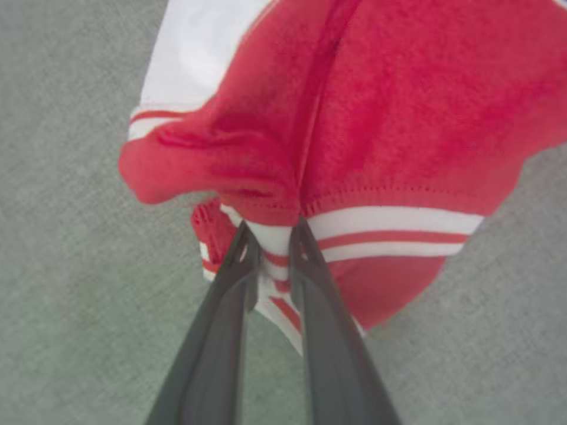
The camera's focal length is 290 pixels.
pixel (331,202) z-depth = 10.4 centimetres
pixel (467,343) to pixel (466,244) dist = 4.1 centimetres
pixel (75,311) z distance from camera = 12.2 centimetres
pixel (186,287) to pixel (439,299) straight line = 10.2 centimetres
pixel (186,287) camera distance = 11.9 centimetres
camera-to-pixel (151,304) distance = 12.0 centimetres
